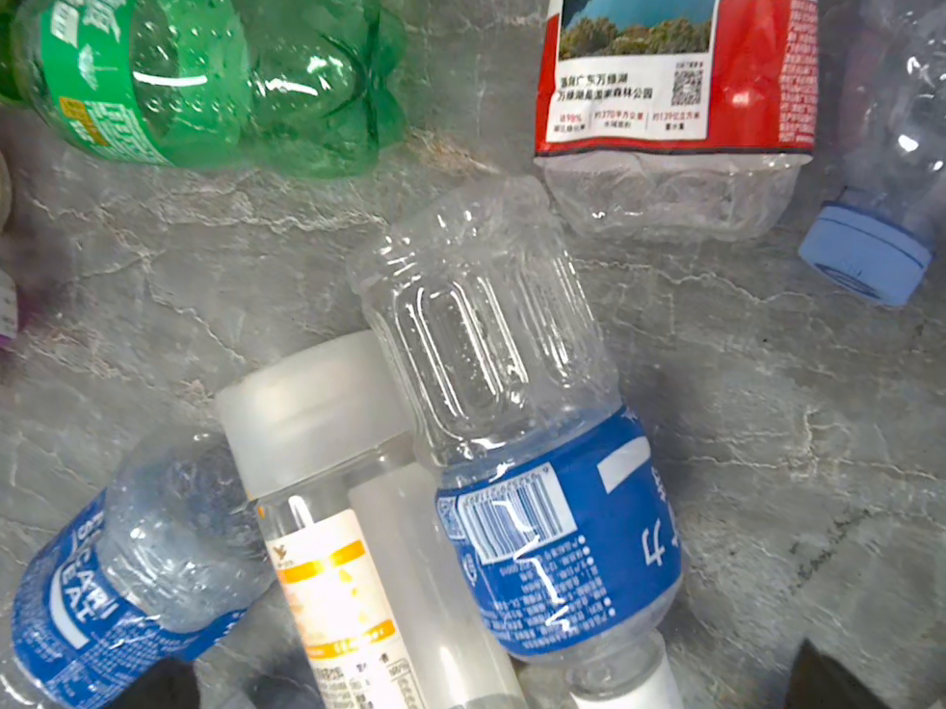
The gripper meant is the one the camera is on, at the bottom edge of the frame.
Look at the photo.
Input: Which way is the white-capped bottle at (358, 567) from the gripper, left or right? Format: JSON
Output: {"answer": "left"}
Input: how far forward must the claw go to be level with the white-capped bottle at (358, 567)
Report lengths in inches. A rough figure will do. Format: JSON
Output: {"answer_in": 3}
